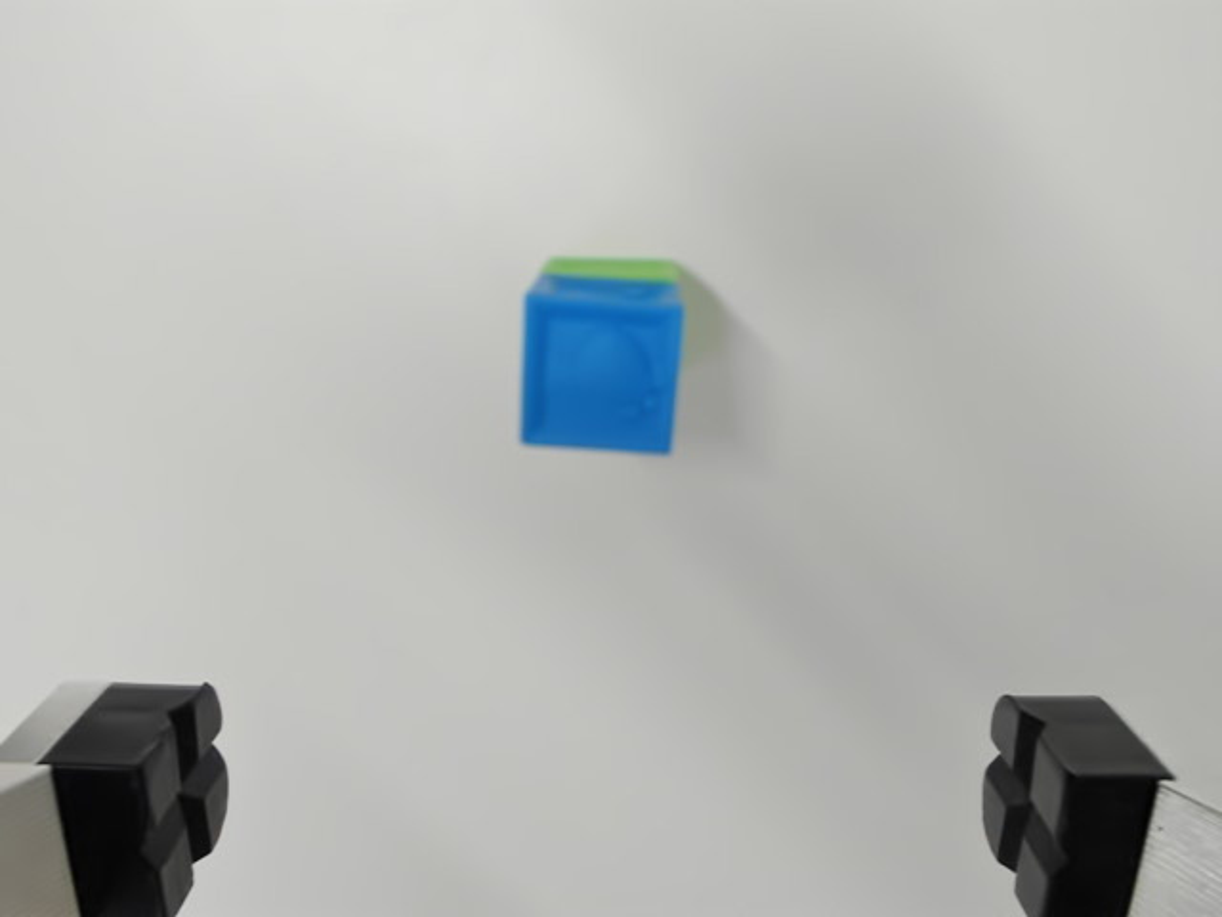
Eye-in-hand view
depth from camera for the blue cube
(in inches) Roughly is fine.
Depth: 13 inches.
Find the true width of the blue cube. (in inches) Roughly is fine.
Probably around 2 inches.
